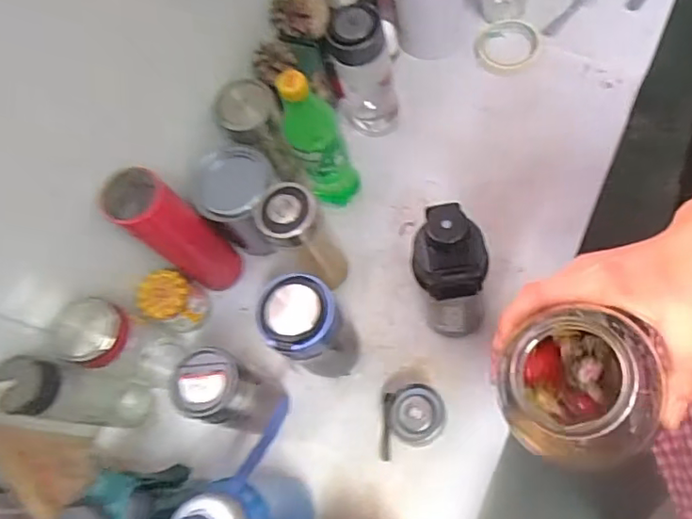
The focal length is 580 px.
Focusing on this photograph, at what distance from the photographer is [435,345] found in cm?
69.9

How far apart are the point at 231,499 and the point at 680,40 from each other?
50.68 inches

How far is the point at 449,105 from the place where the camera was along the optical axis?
31.59 inches

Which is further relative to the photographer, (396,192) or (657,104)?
(657,104)

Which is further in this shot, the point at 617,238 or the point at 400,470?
the point at 617,238

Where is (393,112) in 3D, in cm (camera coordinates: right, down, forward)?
(6.7, -20.4, 80.9)

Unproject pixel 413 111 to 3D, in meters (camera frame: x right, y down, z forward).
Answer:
(0.096, -0.206, 0.808)

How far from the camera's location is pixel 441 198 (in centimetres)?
77.3

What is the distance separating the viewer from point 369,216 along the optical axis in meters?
0.768

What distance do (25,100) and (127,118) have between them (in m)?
0.124

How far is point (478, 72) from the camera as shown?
0.797 metres

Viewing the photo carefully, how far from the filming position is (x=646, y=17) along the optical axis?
78.0 centimetres

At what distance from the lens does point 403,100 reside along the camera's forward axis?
80.8 cm

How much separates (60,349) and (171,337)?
15.7 cm

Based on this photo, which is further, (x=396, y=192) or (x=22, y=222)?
(x=22, y=222)

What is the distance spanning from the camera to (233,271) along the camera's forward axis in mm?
759

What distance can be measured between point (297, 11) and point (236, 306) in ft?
1.208

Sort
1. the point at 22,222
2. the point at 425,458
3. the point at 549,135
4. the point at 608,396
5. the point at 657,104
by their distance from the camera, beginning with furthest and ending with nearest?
1. the point at 657,104
2. the point at 22,222
3. the point at 549,135
4. the point at 425,458
5. the point at 608,396

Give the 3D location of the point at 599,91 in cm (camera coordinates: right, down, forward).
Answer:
(34.7, -23.0, 76.6)

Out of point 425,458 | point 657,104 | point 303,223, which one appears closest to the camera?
point 303,223

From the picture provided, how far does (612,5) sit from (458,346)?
1.757ft

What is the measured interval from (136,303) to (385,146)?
373 mm

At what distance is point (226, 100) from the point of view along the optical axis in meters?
0.688
